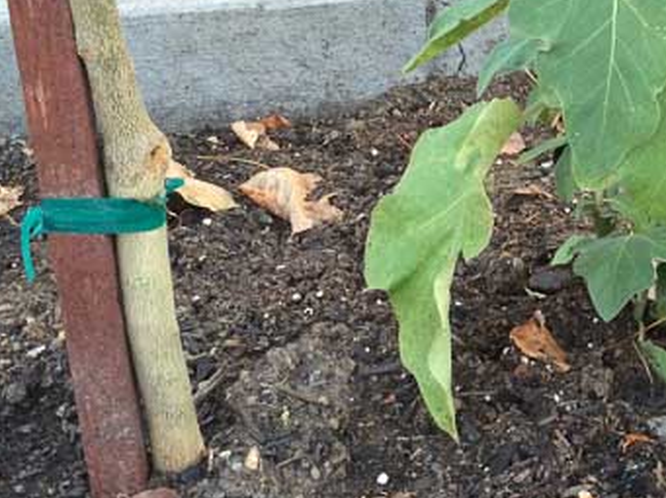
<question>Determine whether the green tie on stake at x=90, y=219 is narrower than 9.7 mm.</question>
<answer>no</answer>
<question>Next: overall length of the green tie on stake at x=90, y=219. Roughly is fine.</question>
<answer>100 mm</answer>
